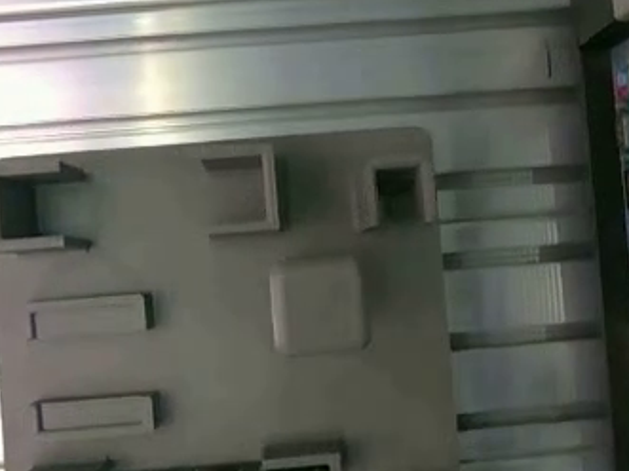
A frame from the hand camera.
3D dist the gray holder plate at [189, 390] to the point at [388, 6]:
213 mm
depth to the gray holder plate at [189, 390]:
360 mm
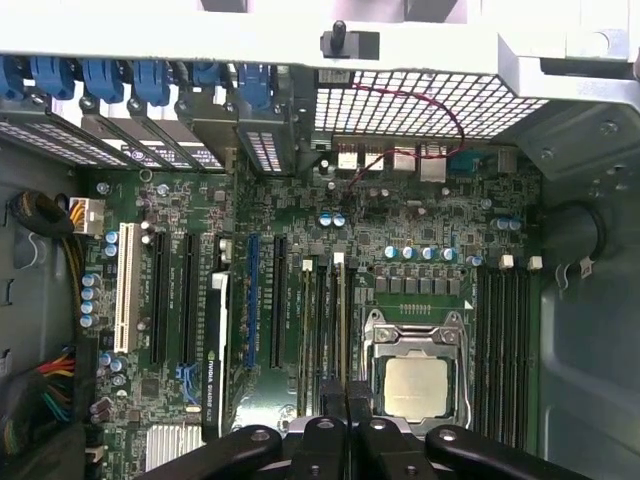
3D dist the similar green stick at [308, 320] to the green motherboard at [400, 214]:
99 mm
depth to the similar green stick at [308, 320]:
275 mm
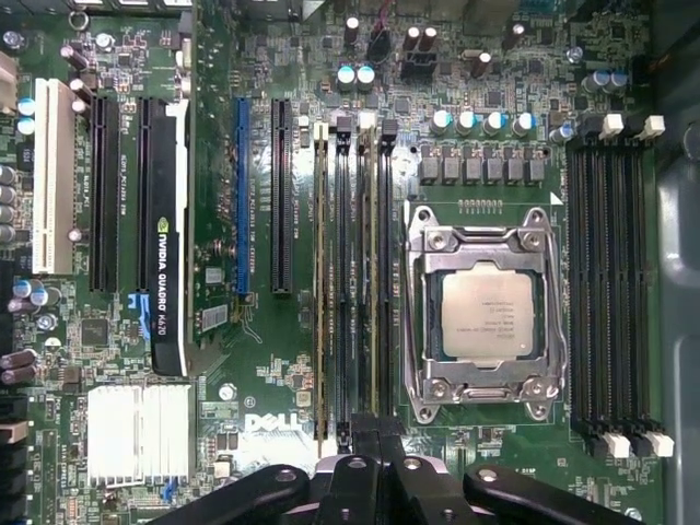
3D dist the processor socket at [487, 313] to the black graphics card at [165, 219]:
144 mm
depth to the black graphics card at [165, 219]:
135 mm
